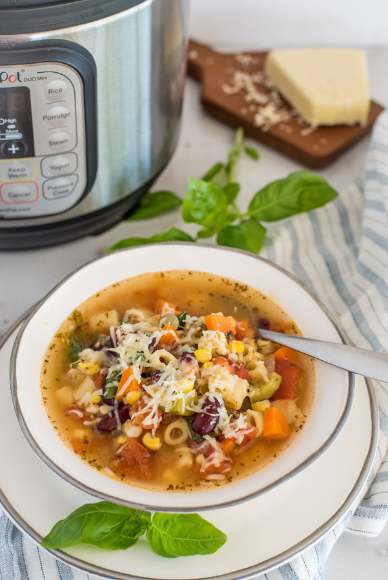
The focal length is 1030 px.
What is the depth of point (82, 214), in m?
0.612
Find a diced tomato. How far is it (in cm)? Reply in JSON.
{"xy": [132, 460], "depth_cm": 50.3}
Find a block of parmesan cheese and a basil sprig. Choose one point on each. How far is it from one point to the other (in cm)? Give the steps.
Block of parmesan cheese: at (323, 83), depth ≈ 75.0 cm
Basil sprig: at (224, 210), depth ≈ 62.4 cm
Gap across the image ≈ 12.7 cm
Depth gap = 75.0 − 62.4 = 12.6 cm
Distance = √(gap across the image² + depth gap²) = √(12.7² + 12.6²) = 17.9 cm
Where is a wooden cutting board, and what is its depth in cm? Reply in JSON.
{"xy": [254, 95], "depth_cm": 76.9}
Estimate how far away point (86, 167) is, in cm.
58.2
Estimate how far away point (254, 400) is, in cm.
52.2
